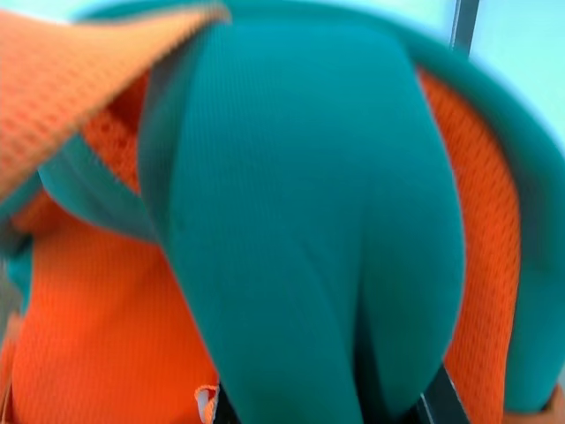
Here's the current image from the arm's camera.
From the viewpoint of this photo, pixel (30, 50) is 6.5cm away.
The distance between the lens and pixel (524, 238) is 8.1cm.
Going straight from pixel (86, 93) to pixel (387, 355) covers 7.2cm.
The distance from the camera to pixel (387, 355) is 6.1cm.
Pixel (452, 362) lies at roughly 7.9cm from the camera.
The range from the camera to pixel (75, 94) is 6.3cm.
